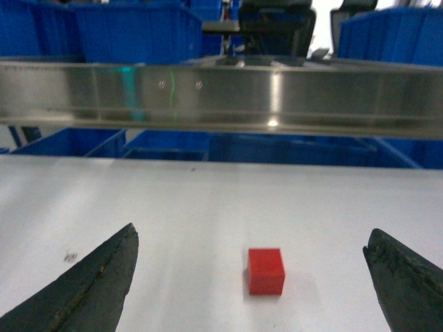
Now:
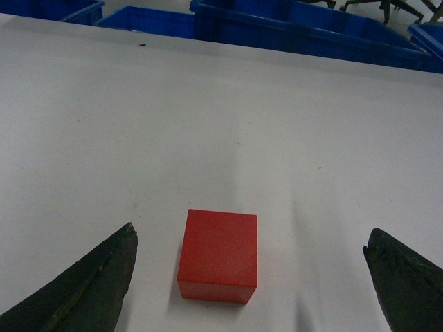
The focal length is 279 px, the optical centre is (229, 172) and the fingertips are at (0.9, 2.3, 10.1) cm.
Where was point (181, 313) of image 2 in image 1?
[250, 301]
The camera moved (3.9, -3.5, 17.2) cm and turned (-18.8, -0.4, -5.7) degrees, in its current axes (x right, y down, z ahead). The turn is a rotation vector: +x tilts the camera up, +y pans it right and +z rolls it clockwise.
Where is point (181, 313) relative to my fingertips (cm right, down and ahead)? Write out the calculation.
In image 1: (250, 301)
Lens distortion: small
Without the rotation = (250, 301) rotated by (18.8, 0.4, 5.7) degrees = (243, 203)
Disparity in y = 203 - 313 = -110 px
Pixels from centre = 203 - 172 = 31 px
Depth = (focal length * move down - pixels from centre * move ahead) / disparity = (279 * (-3.5) - 31 * 17.2) / (-110) = (-976.5 - 533.2) / (-110) = -1509.7 / (-110) = 13.7 cm
Right of the camera = (x - centre x) * depth / focal length = (181 - 229) * 13.7 / 279 = -2.4 cm
Down from the camera = (y - centre y) * depth / focal length = (313 - 172) * 13.7 / 279 = 6.9 cm
Offset = (right, down, depth) - fingertips = (-2.4, 6.9, 13.7) - (0.9, 2.3, 10.1) = (-3.3, 4.6, 3.6) cm
Between the fingers? no
